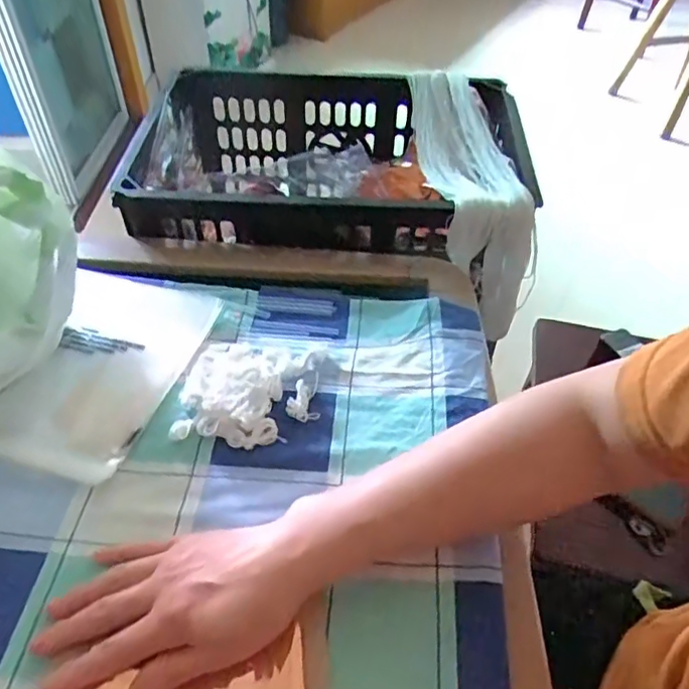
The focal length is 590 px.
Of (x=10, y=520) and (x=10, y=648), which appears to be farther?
(x=10, y=520)

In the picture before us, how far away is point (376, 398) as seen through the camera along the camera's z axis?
48.1cm

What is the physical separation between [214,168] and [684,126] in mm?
2324

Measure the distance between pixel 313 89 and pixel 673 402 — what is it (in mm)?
675

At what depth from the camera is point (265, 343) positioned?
522 millimetres

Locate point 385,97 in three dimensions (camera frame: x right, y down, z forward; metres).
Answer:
(0.057, -0.343, 0.820)

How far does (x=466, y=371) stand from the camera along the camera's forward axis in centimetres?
49.7

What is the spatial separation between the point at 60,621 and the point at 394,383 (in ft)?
0.936

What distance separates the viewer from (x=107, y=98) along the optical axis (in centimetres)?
239.5

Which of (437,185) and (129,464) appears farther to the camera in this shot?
(437,185)

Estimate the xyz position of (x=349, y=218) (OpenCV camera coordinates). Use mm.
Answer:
(5, -132, 619)

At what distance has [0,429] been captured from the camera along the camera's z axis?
1.449 ft

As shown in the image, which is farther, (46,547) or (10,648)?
(46,547)

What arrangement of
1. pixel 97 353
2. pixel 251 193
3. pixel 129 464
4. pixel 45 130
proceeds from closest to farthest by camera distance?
pixel 129 464
pixel 97 353
pixel 251 193
pixel 45 130

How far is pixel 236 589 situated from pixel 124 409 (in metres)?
0.201

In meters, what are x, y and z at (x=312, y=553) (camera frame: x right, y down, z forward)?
(-0.018, 0.122, 0.344)

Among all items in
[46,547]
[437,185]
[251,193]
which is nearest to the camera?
[46,547]

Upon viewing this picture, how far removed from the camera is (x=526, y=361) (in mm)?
1120

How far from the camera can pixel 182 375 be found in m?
0.492

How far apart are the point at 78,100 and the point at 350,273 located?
1.979m

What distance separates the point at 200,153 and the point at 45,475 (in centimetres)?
58.3

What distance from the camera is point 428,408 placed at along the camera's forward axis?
472 millimetres

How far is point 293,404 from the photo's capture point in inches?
18.29
